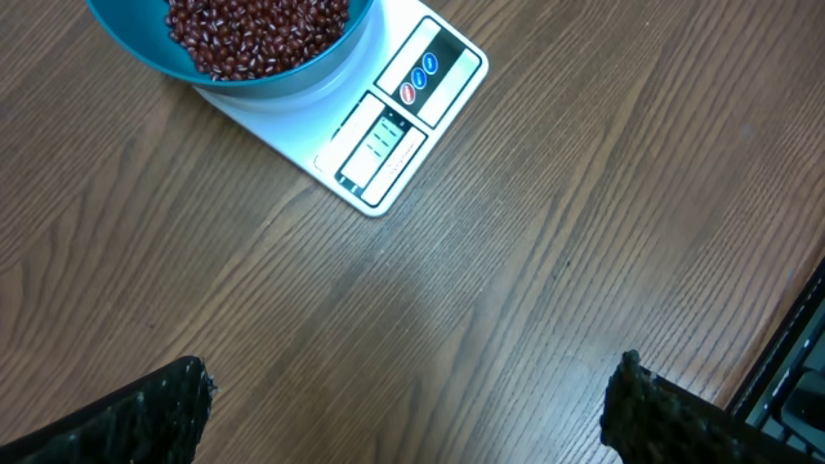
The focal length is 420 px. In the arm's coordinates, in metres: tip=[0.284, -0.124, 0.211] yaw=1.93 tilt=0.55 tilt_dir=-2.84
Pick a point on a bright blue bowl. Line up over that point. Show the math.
Bright blue bowl: at (142, 31)
Going straight down, the gripper lands at: (401, 305)
Offset right in the picture ≈ -0.157 m
Offset up in the picture ≈ 0.163 m
Picture right, in the arm's axes = (cos(yaw), sin(yaw)) = (cos(1.93), sin(1.93)) = (-0.352, 0.936)
Picture up, in the arm's axes = (-sin(yaw), cos(yaw)) = (-0.936, -0.352)
Move = offset right * picture right + offset up * picture up = -0.157 * (-0.352, 0.936) + 0.163 * (-0.936, -0.352) = (-0.097, -0.204) m
Target = tip + move = (0.284, -0.124) + (-0.097, -0.204) = (0.187, -0.328) m
Distance to move = sqrt((-0.097)^2 + (-0.204)^2) = 0.226 m
Lined up already (within 0.02 m)? 0.226 >= 0.02, so no
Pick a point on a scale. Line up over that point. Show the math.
Scale: at (356, 128)
Going straight down, the gripper lands at: (401, 305)
Offset right in the picture ≈ -0.034 m
Offset up in the picture ≈ 0.127 m
Picture right, in the arm's axes = (cos(yaw), sin(yaw)) = (cos(1.93), sin(1.93)) = (-0.352, 0.936)
Picture up, in the arm's axes = (-sin(yaw), cos(yaw)) = (-0.936, -0.352)
Move = offset right * picture right + offset up * picture up = -0.034 * (-0.352, 0.936) + 0.127 * (-0.936, -0.352) = (-0.107, -0.077) m
Target = tip + move = (0.284, -0.124) + (-0.107, -0.077) = (0.177, -0.201) m
Distance to move = sqrt((-0.107)^2 + (-0.077)^2) = 0.132 m
Lined up already (within 0.02 m)? 0.132 >= 0.02, so no
